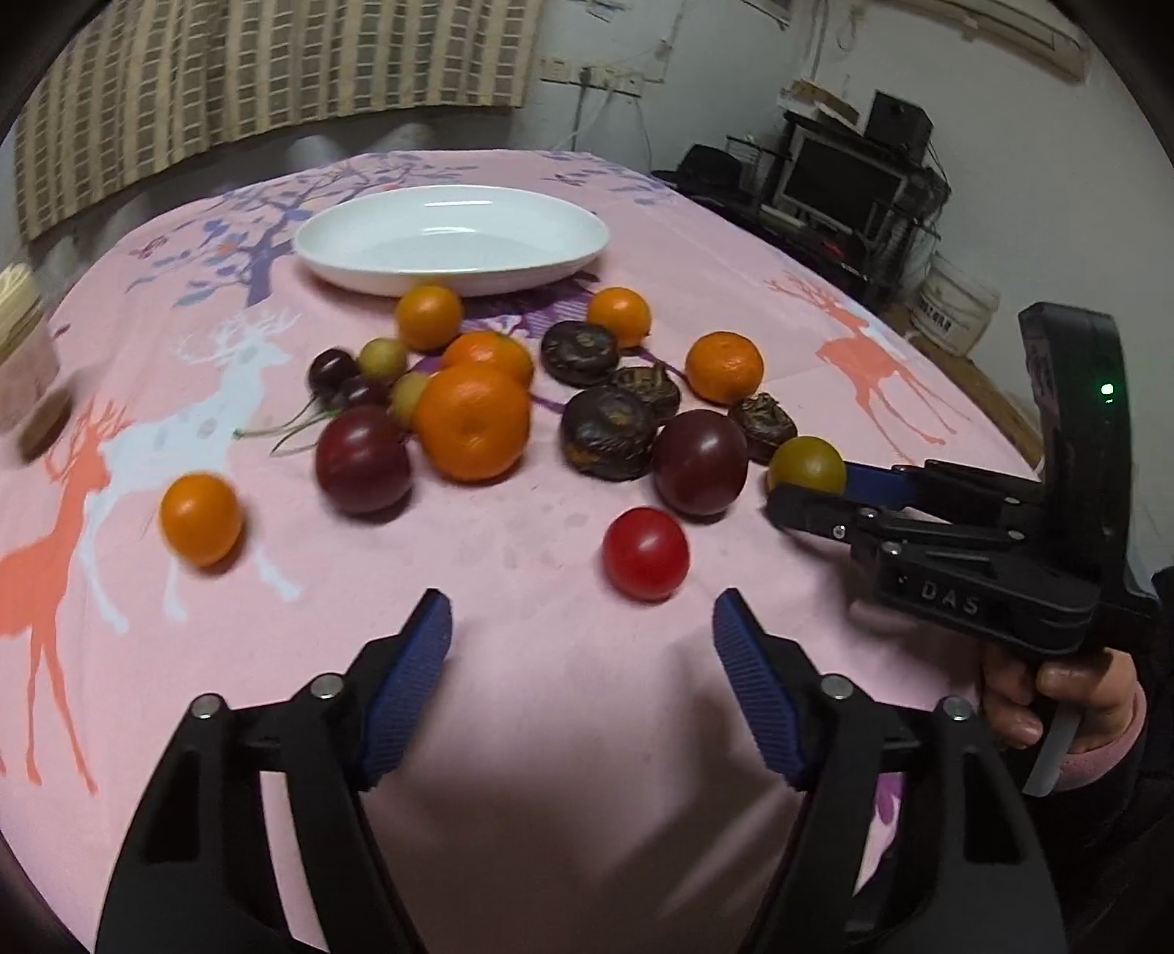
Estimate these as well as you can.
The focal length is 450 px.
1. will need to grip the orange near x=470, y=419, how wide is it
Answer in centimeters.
Roughly 4.3 centimeters.
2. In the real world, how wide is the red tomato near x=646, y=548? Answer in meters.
Best guess: 0.029 meters.
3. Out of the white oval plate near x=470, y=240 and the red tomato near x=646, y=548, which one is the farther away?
The white oval plate lies farther out.
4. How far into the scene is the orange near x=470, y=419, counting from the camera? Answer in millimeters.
156 millimeters.
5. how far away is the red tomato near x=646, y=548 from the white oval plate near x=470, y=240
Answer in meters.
About 0.331 meters.
